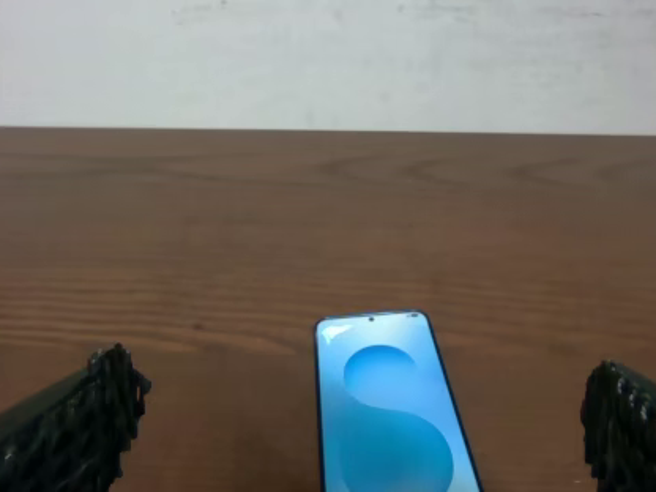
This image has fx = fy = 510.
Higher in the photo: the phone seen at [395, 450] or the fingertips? The fingertips.
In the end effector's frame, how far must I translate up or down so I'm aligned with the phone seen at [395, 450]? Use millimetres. Down: 149 millimetres.
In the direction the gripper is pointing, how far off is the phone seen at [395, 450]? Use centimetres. 10.6 centimetres.
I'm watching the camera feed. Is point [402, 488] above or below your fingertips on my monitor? Below.
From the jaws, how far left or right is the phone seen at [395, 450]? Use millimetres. Right: 17 millimetres.
